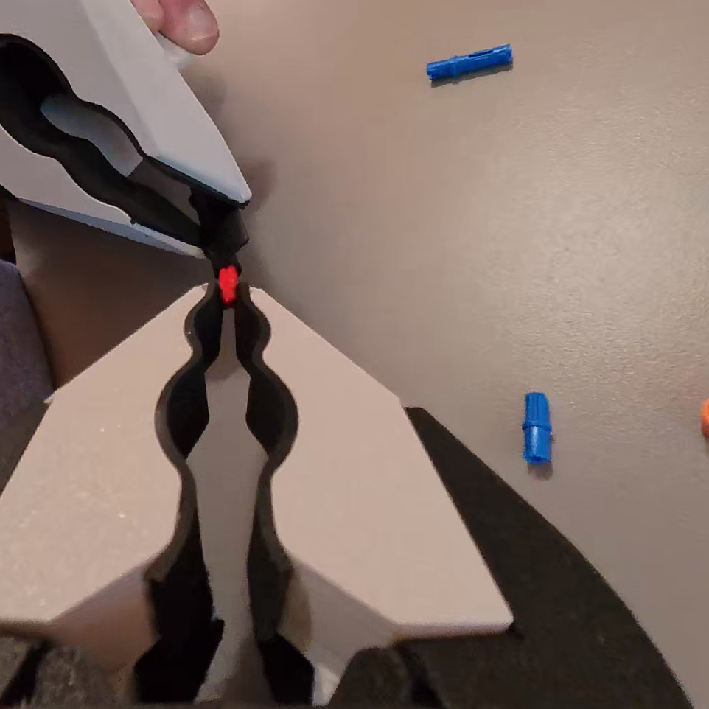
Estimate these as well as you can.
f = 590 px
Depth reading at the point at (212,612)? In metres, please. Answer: 0.157
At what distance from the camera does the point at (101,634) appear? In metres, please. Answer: 0.062
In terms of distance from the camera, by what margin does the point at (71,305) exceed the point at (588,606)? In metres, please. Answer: 0.158
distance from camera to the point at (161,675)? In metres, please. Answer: 0.153
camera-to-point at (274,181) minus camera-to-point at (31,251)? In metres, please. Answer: -0.048
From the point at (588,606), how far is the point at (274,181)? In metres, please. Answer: 0.173
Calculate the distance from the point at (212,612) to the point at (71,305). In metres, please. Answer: 0.142
